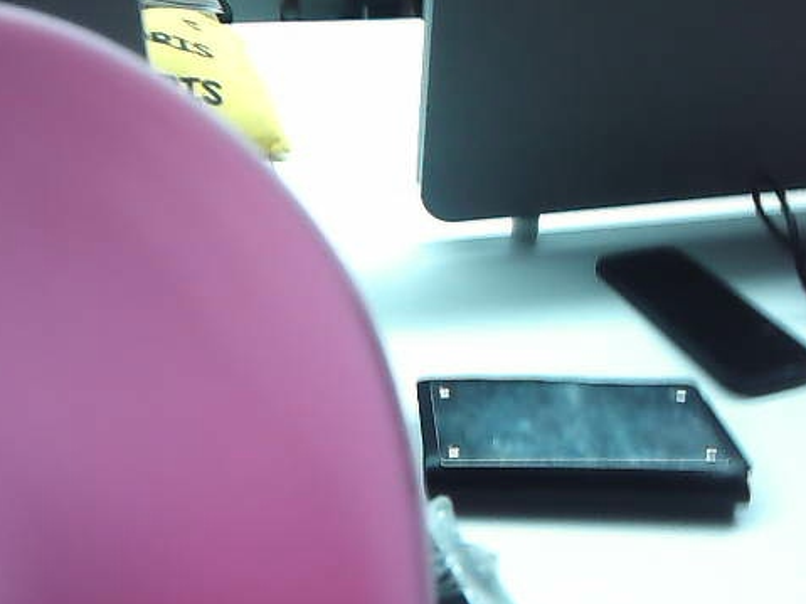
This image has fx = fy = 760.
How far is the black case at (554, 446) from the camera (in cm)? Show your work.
Physical span: about 16.8 cm
Edges: (423, 444), (738, 449)
Apparent span = sqrt((738 - 423)^2 + (449 - 444)^2) = 315 px
Depth = focal length * physical span / apparent span = 760 * 16.8 / 315 = 40.5 cm
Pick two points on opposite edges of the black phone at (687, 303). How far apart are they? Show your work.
Physical span: about 16.7 cm
Edges: (622, 252), (791, 386)
Apparent span = sqrt((791 - 622)^2 + (386 - 252)^2) = 216 px
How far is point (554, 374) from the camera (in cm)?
50.6
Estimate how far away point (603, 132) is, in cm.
62.8
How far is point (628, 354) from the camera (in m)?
0.527
